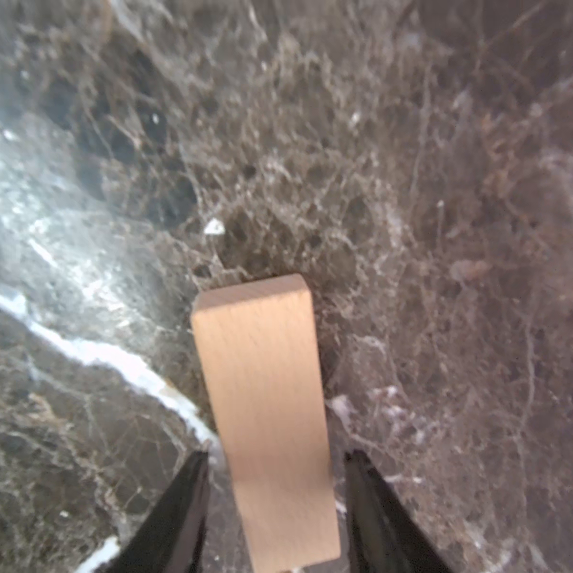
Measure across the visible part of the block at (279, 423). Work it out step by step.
True size ~ 2.6 cm
Opposite edges: (220, 436), (324, 415)
Size in the image = sqrt((324 - 220)**2 + (436 - 415)**2) = 106 px
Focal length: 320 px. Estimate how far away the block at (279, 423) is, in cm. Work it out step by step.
Depth = focal length * true size / size in the image = 320 * 2.6 / 106 = 7.8 cm
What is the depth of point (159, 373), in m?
0.094
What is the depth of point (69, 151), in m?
0.074
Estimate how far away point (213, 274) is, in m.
0.087
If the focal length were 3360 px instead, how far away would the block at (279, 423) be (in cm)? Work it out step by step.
Depth = focal length * true size / size in the image = 3360 * 2.6 / 106 = 82.4 cm
